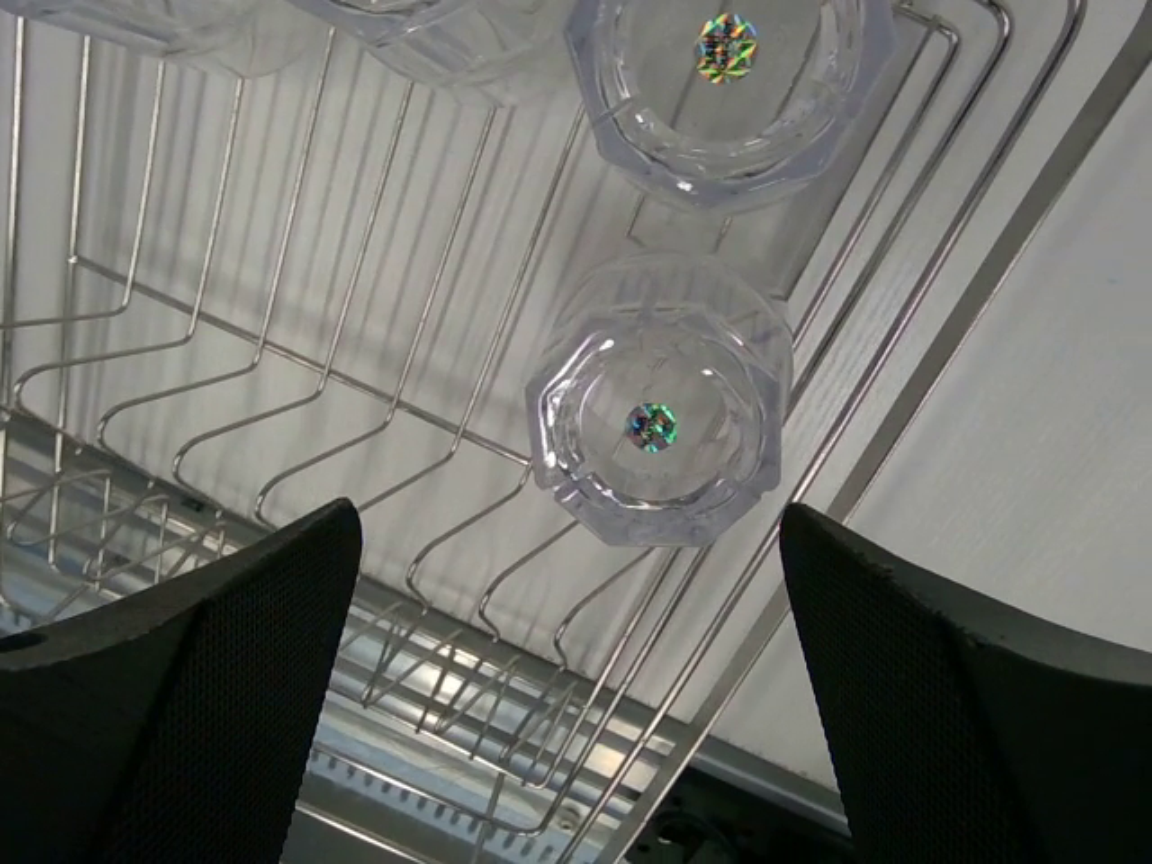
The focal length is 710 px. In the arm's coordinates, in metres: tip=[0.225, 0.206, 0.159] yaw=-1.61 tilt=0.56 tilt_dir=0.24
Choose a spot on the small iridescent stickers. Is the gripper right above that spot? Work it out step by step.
Small iridescent stickers: at (650, 425)
Going straight down, the gripper lands at: (592, 455)
Offset right in the image: about 0.015 m
Offset up in the image: about 0.010 m
Image right, in the arm's axes = (cos(yaw), sin(yaw)) = (cos(-1.61), sin(-1.61)) = (-0.039, -0.999)
Image up, in the arm's axes = (-sin(yaw), cos(yaw)) = (0.999, -0.039)
Move = offset right * image right + offset up * image up = 0.015 * (-0.039, -0.999) + 0.010 * (0.999, -0.039) = (0.009, -0.015) m
Goal = tip + move = (0.225, 0.206) + (0.009, -0.015) = (0.234, 0.191) m
Length of the move = sqrt(0.009^2 + (-0.015)^2) = 0.017 m
Lined up (within 0.02 m)? 0.017 < 0.02, so yes
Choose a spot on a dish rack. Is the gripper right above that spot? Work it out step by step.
Dish rack: at (216, 360)
Going straight down, the gripper lands at: (592, 455)
Offset right in the image: about -0.190 m
Offset up in the image: about -0.008 m, ignoring height (the point only appears above the landing spot because of the viewpoint)
Image right, in the arm's axes = (cos(yaw), sin(yaw)) = (cos(-1.61), sin(-1.61)) = (-0.039, -0.999)
Image up, in the arm's axes = (-sin(yaw), cos(yaw)) = (0.999, -0.039)
Move = offset right * image right + offset up * image up = -0.190 * (-0.039, -0.999) + (-0.008) * (0.999, -0.039) = (-0.001, 0.190) m
Goal = tip + move = (0.225, 0.206) + (-0.001, 0.190) = (0.224, 0.396) m
Length of the move = sqrt((-0.001)^2 + 0.190^2) = 0.190 m
Lined up (within 0.02 m)? 0.190 >= 0.02, so no
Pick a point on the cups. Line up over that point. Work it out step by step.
Cups: at (720, 306)
Going straight down, the gripper lands at: (592, 455)
Offset right in the image: about 0.031 m
Offset up in the image: about 0.038 m
Image right, in the arm's axes = (cos(yaw), sin(yaw)) = (cos(-1.61), sin(-1.61)) = (-0.039, -0.999)
Image up, in the arm's axes = (-sin(yaw), cos(yaw)) = (0.999, -0.039)
Move = offset right * image right + offset up * image up = 0.031 * (-0.039, -0.999) + 0.038 * (0.999, -0.039) = (0.037, -0.032) m
Goal = tip + move = (0.225, 0.206) + (0.037, -0.032) = (0.262, 0.174) m
Length of the move = sqrt(0.037^2 + (-0.032)^2) = 0.049 m
Lined up to begin with (within 0.02 m)? 0.049 >= 0.02, so no
